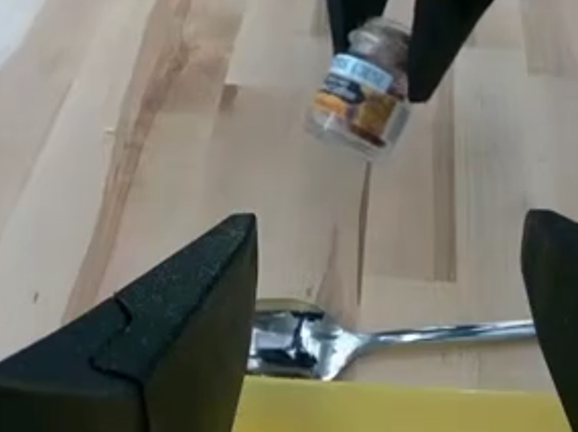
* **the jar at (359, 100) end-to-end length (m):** 0.06
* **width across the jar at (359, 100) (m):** 0.03
